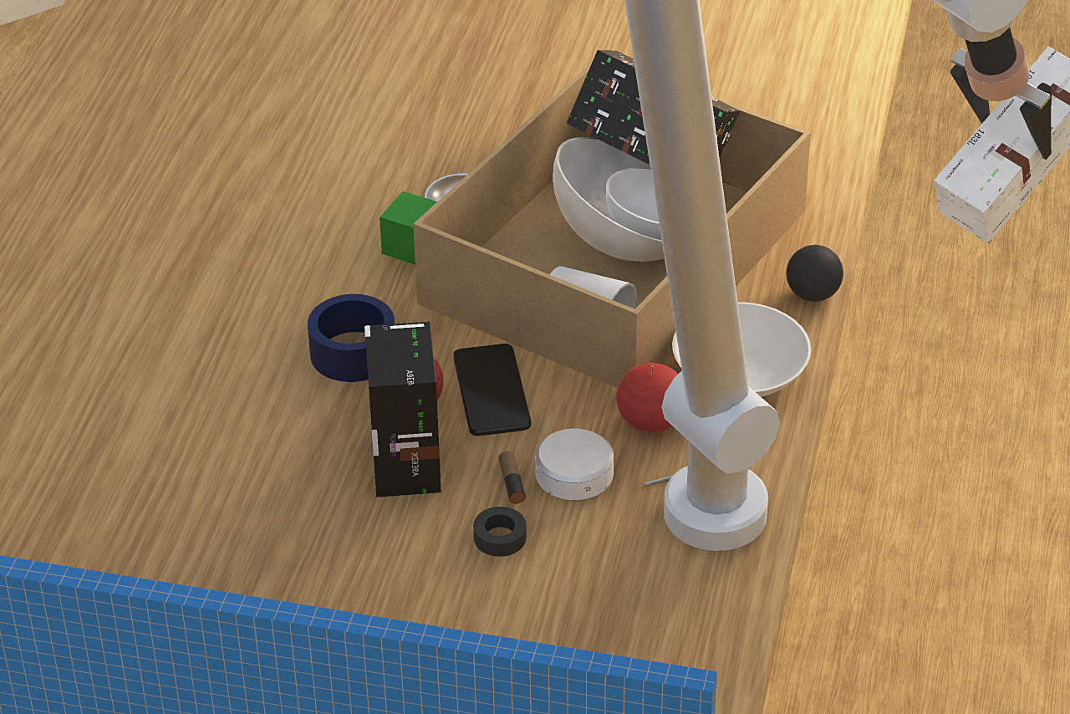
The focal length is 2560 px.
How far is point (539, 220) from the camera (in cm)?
312.3
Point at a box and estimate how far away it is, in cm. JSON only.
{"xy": [403, 409], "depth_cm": 268.3}
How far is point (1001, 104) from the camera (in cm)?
267.1
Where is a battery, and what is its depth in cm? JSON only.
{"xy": [512, 477], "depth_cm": 275.9}
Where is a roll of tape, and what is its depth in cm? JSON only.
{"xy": [497, 521], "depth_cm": 272.2}
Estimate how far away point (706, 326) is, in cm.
249.9
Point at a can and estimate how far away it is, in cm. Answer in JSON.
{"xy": [574, 464], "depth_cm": 274.9}
